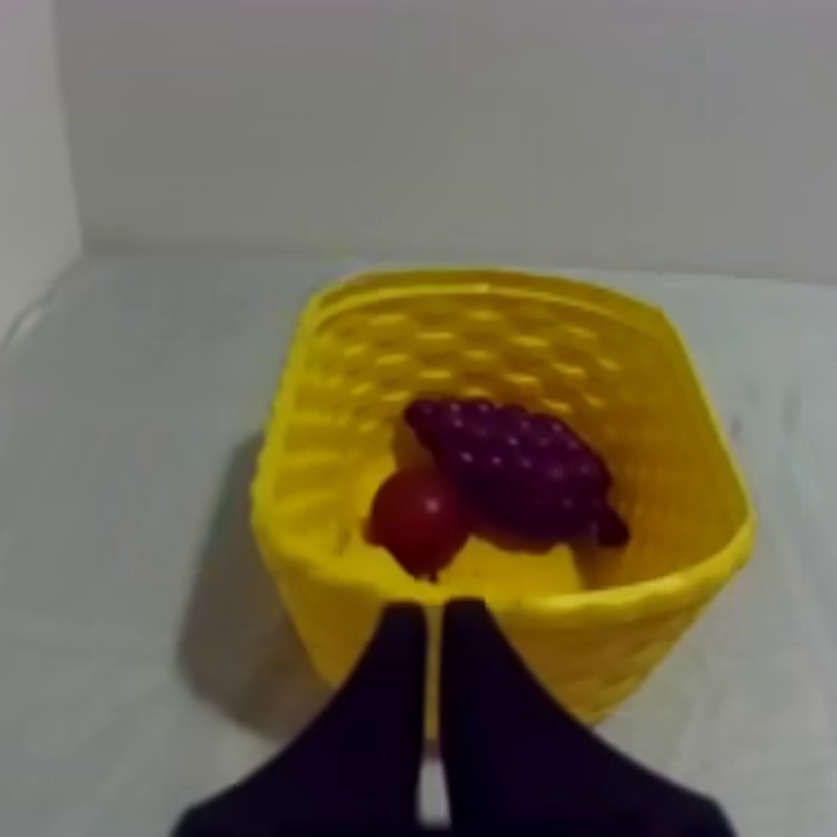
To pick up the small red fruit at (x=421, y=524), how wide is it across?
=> 0.049 m.
